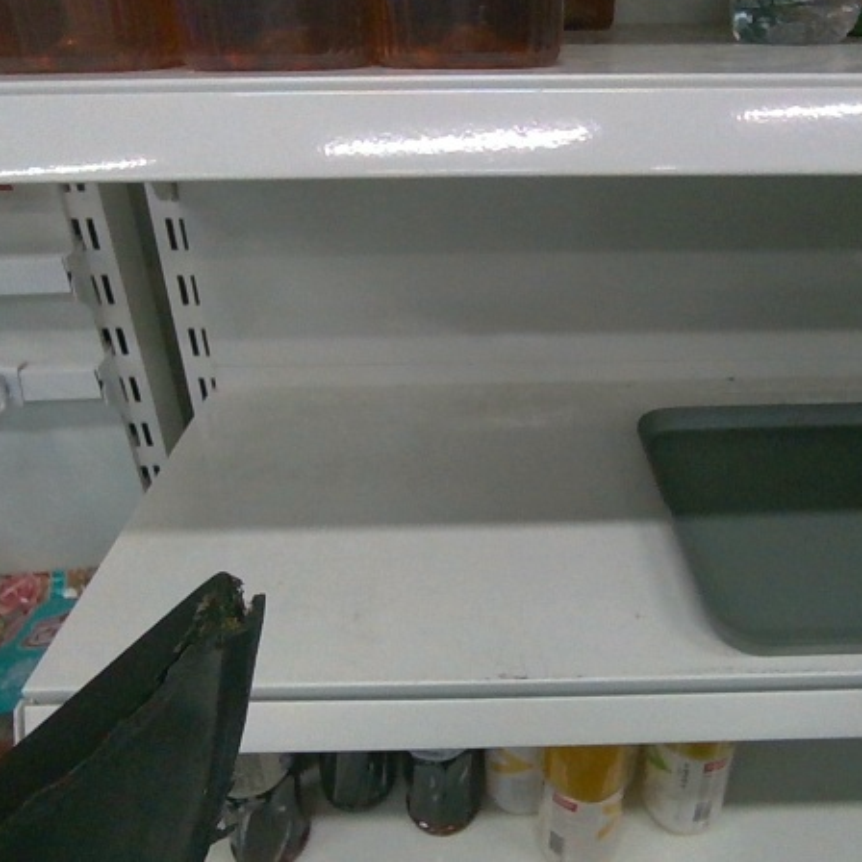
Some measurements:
How far do the arm's fingertips sit from the shelf lip at x=674, y=106, in cm? Tell me briefly.
=> Around 19.3 centimeters to the shelf lip at x=674, y=106.
Say whether the red-lidded jar at x=52, y=4 is less than 50 centimeters from the pincer tips.
=> yes
